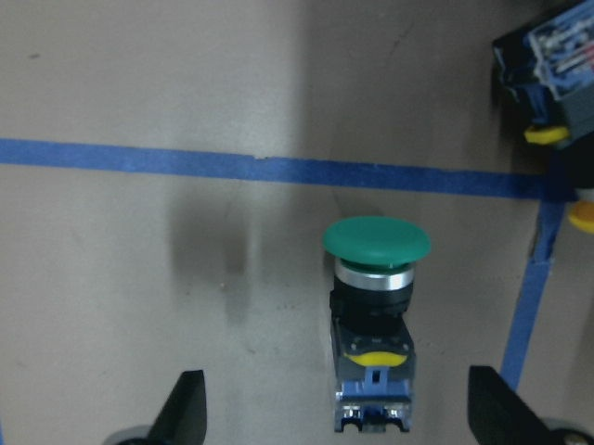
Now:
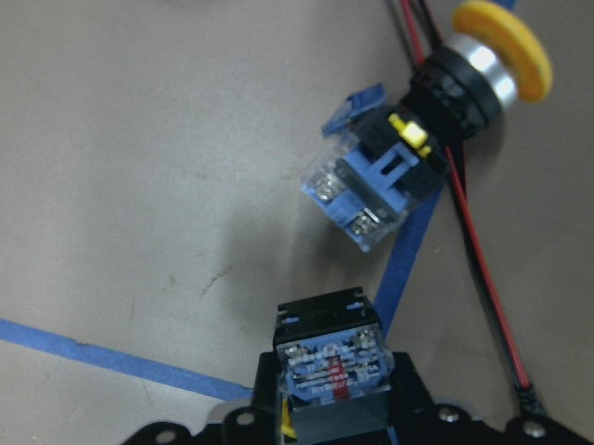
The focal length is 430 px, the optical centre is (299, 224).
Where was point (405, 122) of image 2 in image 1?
out of view
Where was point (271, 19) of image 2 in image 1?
out of view
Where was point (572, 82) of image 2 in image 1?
out of view
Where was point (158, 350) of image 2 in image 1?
[343, 149]
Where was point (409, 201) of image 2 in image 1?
out of view
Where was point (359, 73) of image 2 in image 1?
out of view
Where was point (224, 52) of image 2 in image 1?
out of view
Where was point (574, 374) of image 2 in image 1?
out of view
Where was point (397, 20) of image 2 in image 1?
out of view
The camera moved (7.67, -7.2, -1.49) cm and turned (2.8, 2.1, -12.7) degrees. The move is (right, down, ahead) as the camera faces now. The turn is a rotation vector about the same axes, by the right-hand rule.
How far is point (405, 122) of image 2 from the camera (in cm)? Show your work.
Same point in image 1: out of view, so can't triangulate
Depth ≈ 12.4 cm
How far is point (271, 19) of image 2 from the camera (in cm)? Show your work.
Same point in image 1: out of view, so can't triangulate
Depth ≈ 15.1 cm
